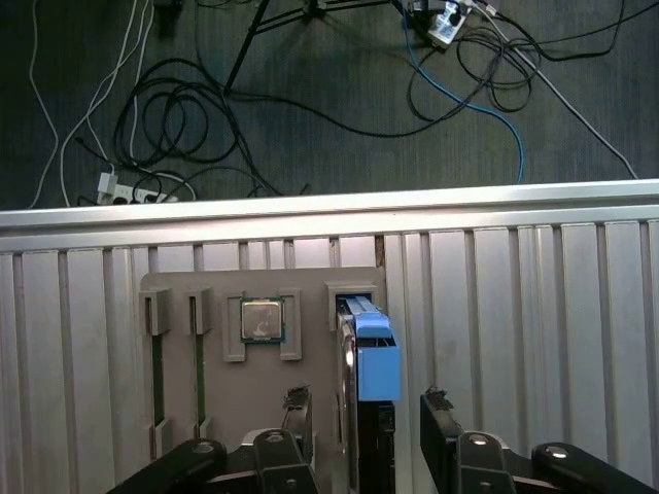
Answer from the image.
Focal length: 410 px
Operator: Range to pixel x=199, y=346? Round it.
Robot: The camera is 34 centimeters from pixel x=199, y=346.
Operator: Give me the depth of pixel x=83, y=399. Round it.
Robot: 35 centimeters, roughly.
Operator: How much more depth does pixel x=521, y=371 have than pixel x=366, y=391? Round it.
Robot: Roughly 16 centimeters.
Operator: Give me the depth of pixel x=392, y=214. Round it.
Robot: 36 centimeters.
